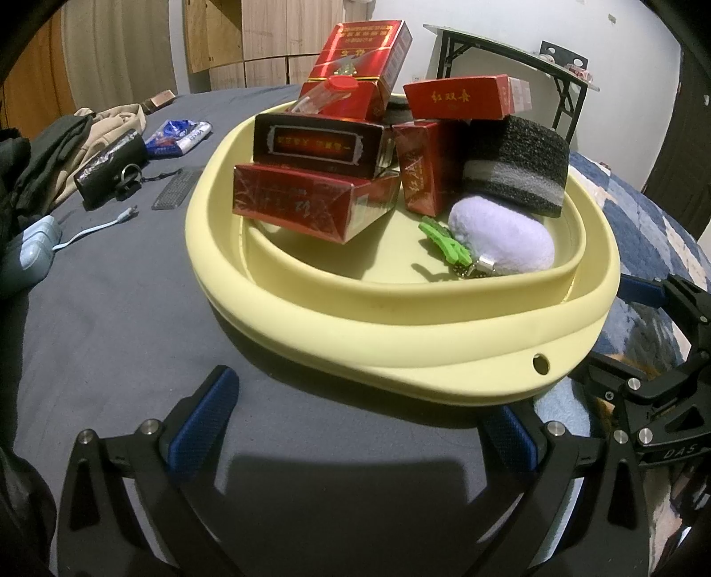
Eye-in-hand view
Operator: What distance separates the spot at (405, 156) from the camera?
Robot: 0.131 meters
Operator: What distance separates the spot at (326, 253) from the camera?
Robot: 0.135 meters
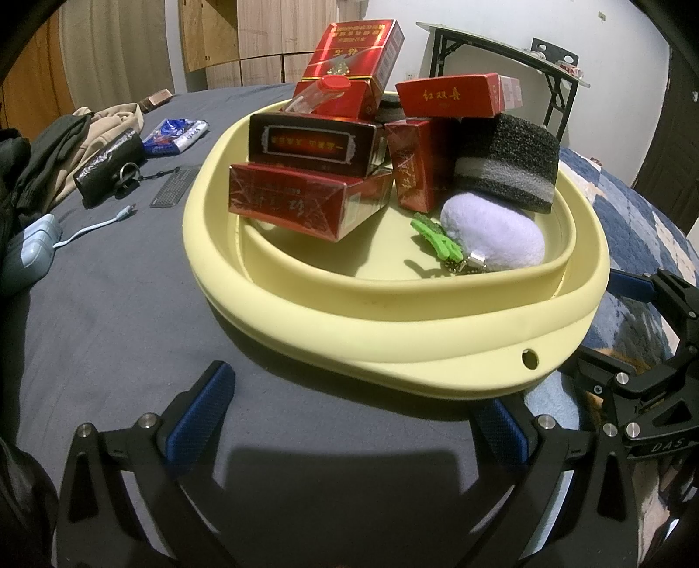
Operator: What distance separates the spot at (555, 405) from the camera?
Robot: 0.090 meters
Operator: What distance separates the spot at (296, 486) from the camera?
Robot: 0.080 meters
